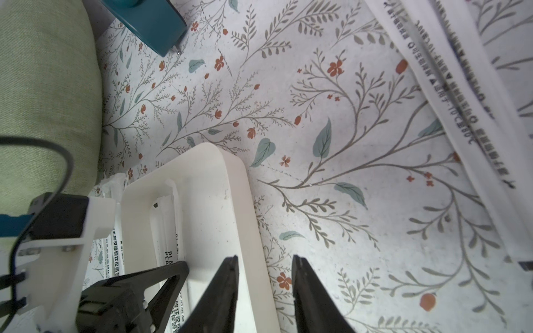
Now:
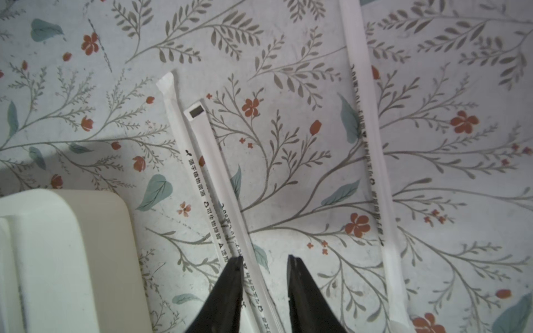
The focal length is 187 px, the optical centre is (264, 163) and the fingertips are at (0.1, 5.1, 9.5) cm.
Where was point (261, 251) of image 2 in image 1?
[357, 189]
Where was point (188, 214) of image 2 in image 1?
[288, 164]
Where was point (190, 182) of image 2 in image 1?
[289, 139]
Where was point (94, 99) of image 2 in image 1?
[222, 97]
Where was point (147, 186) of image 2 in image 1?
[257, 148]
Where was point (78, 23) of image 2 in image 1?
[212, 54]
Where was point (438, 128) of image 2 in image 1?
out of view
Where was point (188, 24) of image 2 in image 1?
[280, 26]
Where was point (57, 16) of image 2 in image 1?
[201, 54]
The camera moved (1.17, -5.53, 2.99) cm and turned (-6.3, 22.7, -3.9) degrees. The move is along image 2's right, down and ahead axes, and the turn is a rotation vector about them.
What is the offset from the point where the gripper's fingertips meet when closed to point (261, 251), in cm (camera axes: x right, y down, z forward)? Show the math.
In image 1: (357, 189)
Lens distortion: small
With the camera's turn undone = (357, 189) rotated by (6.3, -22.7, 3.9) degrees = (275, 170)
Shift in y = 170 - 251 = -81 px
Pixels from centre = 170 - 163 = 7 px
Depth = (focal length * move down - pixels from centre * move ahead) / shift = (187 * (-5.53) - 7 * 2.99) / (-81) = (-1034.11 - 20.93) / (-81) = -1055.04 / (-81) = 13.0 cm
Right of the camera ≈ -0.1 cm
Down from the camera ≈ 5.8 cm
Offset = (right, down, depth) - fingertips = (-0.1, 5.8, 13.0) - (0.1, 5.1, 9.5) = (-0.2, 0.7, 3.5) cm
Is that point where the fingertips would close? no
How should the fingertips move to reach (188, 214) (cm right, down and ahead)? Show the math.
In image 1: (288, 164)
Lens distortion: small
With the camera's turn undone = (288, 164) rotated by (6.3, -22.7, 3.9) degrees = (213, 142)
Shift in y = 142 - 214 = -72 px
Pixels from centre = 142 - 163 = -21 px
Depth = (focal length * move down - pixels from centre * move ahead) / shift = (187 * (-5.53) - (-21) * 2.99) / (-72) = (-1034.11 - (-62.79)) / (-72) = -971.32 / (-72) = 13.5 cm
Right of the camera ≈ -5.4 cm
Down from the camera ≈ 3.4 cm
Offset = (right, down, depth) - fingertips = (-5.4, 3.4, 13.5) - (0.1, 5.1, 9.5) = (-5.5, -1.7, 4.0) cm
Is that point where the fingertips would close? no
